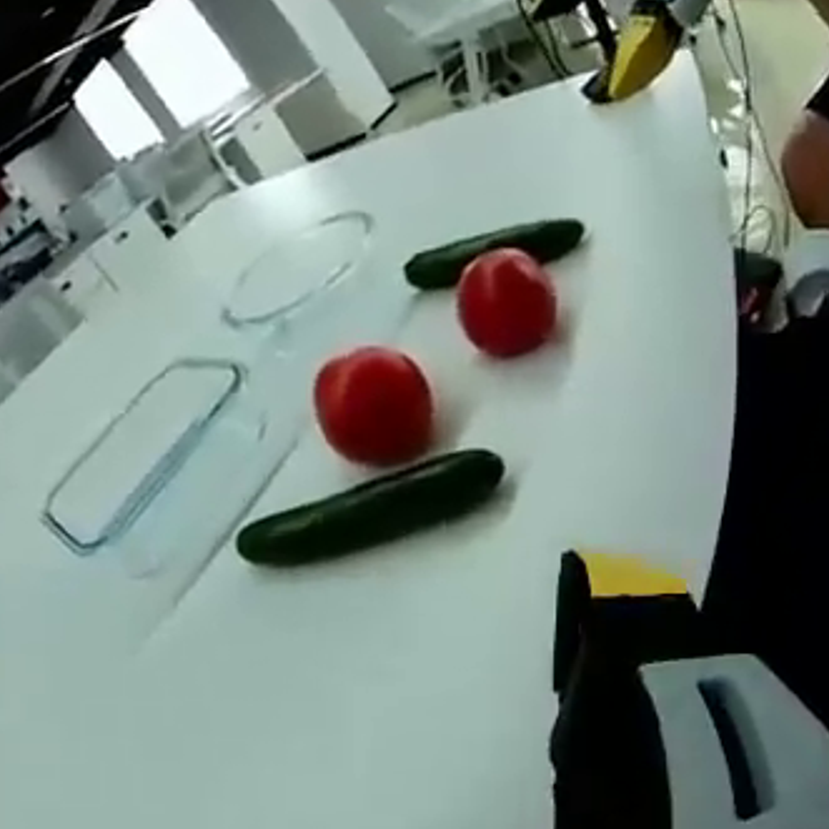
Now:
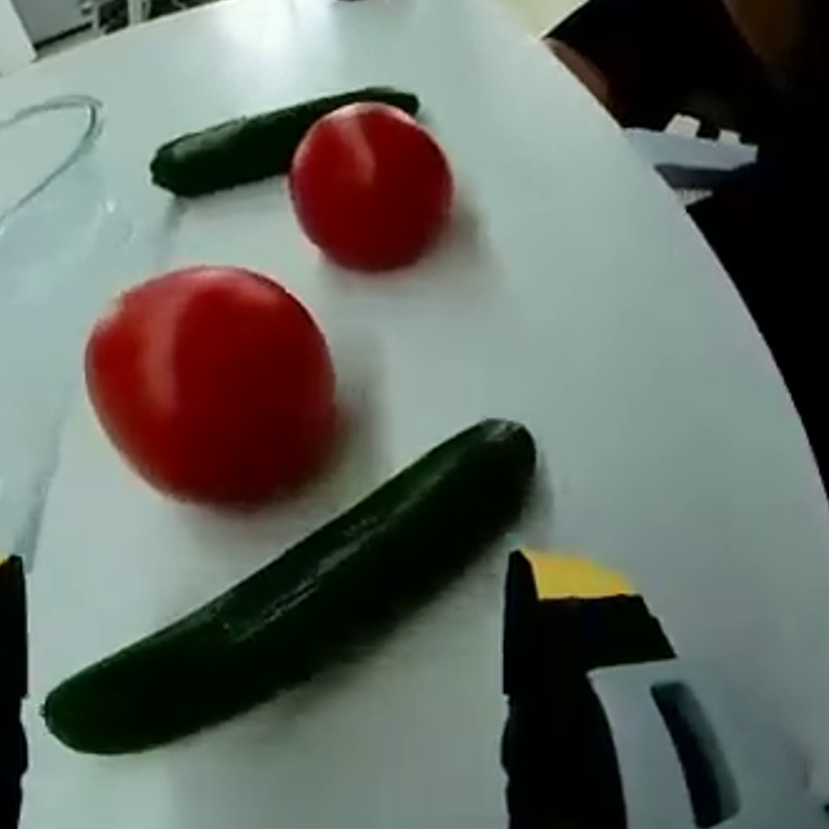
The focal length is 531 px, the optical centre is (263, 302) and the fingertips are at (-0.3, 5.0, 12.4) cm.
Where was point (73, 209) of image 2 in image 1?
[357, 291]
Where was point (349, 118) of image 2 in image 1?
[487, 264]
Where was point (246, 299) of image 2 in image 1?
[390, 367]
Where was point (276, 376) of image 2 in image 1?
[391, 405]
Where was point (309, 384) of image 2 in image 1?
[409, 412]
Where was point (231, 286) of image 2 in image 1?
[382, 360]
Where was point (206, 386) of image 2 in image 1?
[361, 409]
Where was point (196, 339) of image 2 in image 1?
[358, 383]
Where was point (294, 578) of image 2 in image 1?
[347, 499]
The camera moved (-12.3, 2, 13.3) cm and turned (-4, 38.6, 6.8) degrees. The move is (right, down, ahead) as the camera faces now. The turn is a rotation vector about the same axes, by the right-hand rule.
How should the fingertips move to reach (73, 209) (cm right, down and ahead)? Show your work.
In image 1: (357, 291)
Lens distortion: too large to triangulate
Depth by eye: about 32.9 cm
Right of the camera: about -12.5 cm
Down from the camera: about -6.1 cm
From the fingertips = (right, down, depth) - fingertips = (-12.5, -6.1, 32.9) - (-0.3, 5.0, 12.4) = (-12.2, -11.1, 20.5) cm
Between the fingers? no
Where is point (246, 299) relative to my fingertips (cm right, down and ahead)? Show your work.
In image 1: (390, 367)
Lens distortion: small
Without the rotation = (390, 367) rotated by (4, -38.6, -6.8) degrees = (20, 338)
Disparity in x = 20 - 246 = -226 px
Pixels from centre = 20 - 263 = -243 px
Depth = (focal length * move right - pixels from centre * move ahead) / disparity = (531 * (-12.3) - (-243) * 13.3) / (-226) = (-6531.3 - (-3231.9)) / (-226) = -3299.4 / (-226) = 14.6 cm
Right of the camera = (x - centre x) * depth / focal length = (246 - 263) * 14.6 / 531 = -0.5 cm
Down from the camera = (y - centre y) * depth / focal length = (299 - 302) * 14.6 / 531 = -0.1 cm
From the fingertips = (right, down, depth) - fingertips = (-0.5, -0.1, 14.6) - (-0.3, 5.0, 12.4) = (-0.2, -5.1, 2.2) cm
Between the fingers? no
